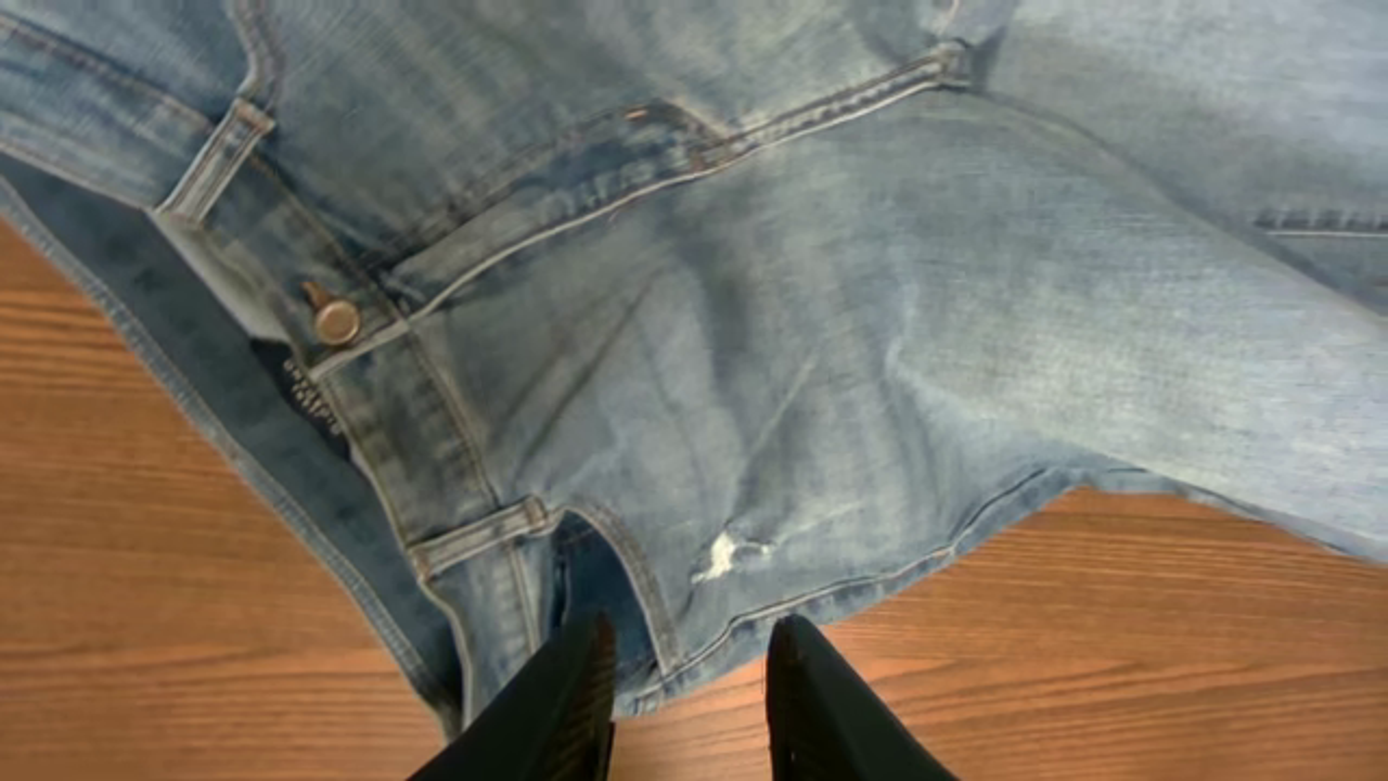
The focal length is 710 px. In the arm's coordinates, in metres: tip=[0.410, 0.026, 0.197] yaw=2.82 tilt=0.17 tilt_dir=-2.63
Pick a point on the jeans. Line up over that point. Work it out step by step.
Jeans: pixel (653, 304)
Going straight down, the gripper lands at: (636, 313)
Error right in the image ~ 0.007 m
Error up in the image ~ 0.004 m
Image right, in the arm's axes = (cos(yaw), sin(yaw)) = (cos(2.82), sin(2.82)) = (-0.949, 0.316)
Image up, in the arm's axes = (-sin(yaw), cos(yaw)) = (-0.316, -0.949)
Move = error right * image right + error up * image up = 0.007 * (-0.949, 0.316) + 0.004 * (-0.316, -0.949) = (-0.008, -0.002) m
New position = tip + move = (0.410, 0.026) + (-0.008, -0.002) = (0.402, 0.024) m
Distance to move = sqrt((-0.008)**2 + (-0.002)**2) = 0.008 m
Lined up before the move (within 0.02 m)? 0.008 < 0.02, so yes
